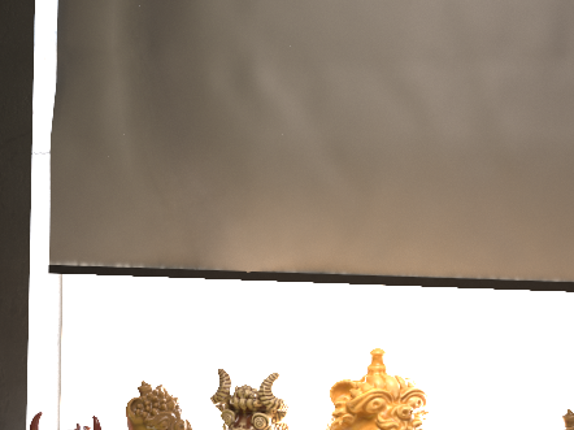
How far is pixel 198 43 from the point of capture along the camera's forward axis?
365cm

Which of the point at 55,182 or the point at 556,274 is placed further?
the point at 55,182

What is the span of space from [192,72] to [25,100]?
0.60 metres

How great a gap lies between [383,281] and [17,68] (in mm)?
1411

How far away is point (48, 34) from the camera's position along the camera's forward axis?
12.8ft

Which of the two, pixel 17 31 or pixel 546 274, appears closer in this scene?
pixel 546 274

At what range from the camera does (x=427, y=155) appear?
3512 mm

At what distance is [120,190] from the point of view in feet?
12.2

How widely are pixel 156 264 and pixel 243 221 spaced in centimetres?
33

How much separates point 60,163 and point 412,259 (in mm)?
1188

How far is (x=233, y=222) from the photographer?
11.9 ft

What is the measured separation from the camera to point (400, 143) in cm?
353

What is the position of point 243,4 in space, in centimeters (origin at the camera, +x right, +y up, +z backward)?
(-14, 67, -362)

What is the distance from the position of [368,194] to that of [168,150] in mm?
658

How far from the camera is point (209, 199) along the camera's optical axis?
3647 mm

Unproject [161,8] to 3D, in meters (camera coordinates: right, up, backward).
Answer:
(-0.41, 0.67, -3.69)

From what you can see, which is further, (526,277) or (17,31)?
(17,31)

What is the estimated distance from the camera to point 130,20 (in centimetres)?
374

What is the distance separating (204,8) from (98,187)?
68 cm

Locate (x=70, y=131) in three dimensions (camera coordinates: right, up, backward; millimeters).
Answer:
(-717, 276, -3760)

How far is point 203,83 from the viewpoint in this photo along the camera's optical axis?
143 inches
